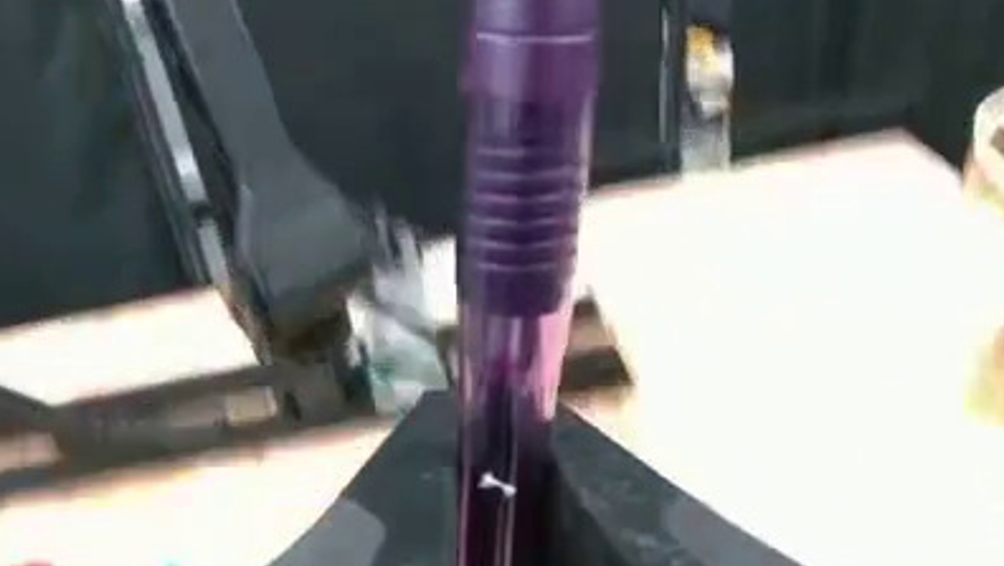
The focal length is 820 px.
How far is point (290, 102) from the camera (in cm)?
117.8
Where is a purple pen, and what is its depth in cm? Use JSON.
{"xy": [533, 46], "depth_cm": 7.0}
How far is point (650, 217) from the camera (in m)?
0.440
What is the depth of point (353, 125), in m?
1.213
